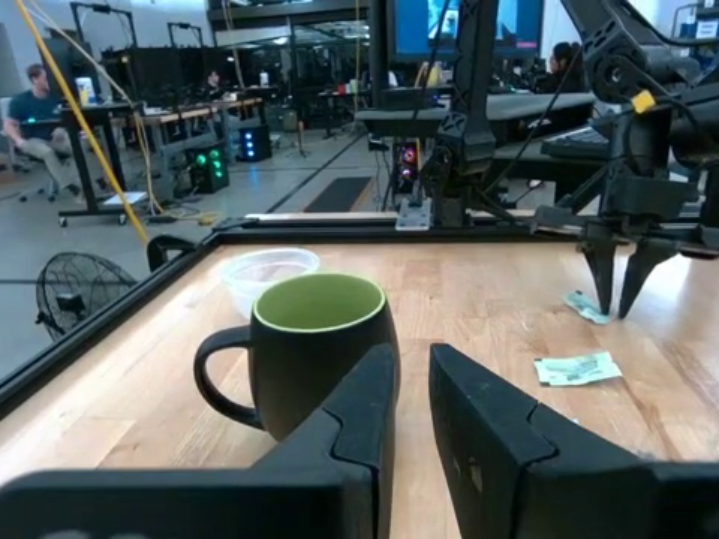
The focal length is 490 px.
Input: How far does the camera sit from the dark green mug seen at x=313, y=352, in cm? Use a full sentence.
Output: The estimated depth of the dark green mug seen at x=313, y=352 from the camera is 27.3 centimeters.
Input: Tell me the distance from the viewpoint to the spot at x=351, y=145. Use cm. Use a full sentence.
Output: From where the picture was taken, the spot at x=351, y=145 is about 604.4 centimeters away.
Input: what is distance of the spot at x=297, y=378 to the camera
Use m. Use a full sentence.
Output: Along the camera's viewing axis, the spot at x=297, y=378 is 0.278 meters out.
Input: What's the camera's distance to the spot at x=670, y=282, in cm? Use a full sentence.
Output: In camera coordinates, the spot at x=670, y=282 has a depth of 54.1 centimeters.
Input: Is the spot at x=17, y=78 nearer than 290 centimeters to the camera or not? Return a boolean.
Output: False
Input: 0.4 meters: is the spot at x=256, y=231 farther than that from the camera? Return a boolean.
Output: True
